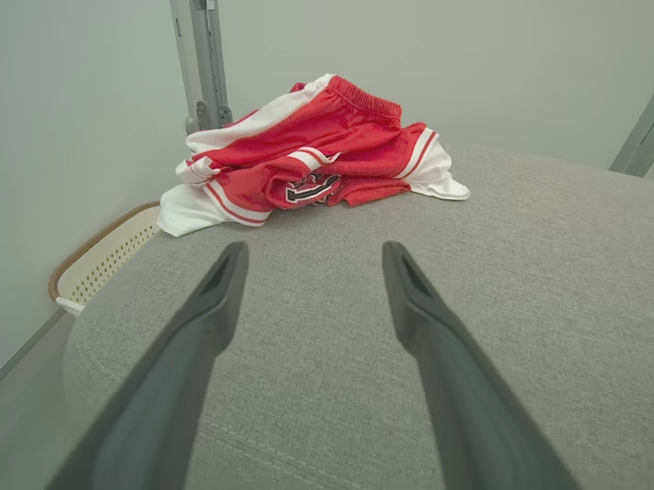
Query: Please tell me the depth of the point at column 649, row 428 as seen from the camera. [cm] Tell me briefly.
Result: About 20.6cm from the camera.
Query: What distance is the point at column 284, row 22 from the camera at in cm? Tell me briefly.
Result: I'd estimate 74.6cm.
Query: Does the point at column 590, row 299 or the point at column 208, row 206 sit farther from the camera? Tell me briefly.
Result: I'd go with the point at column 208, row 206.
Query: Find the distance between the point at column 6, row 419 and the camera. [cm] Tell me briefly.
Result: Its depth is about 44.9cm.
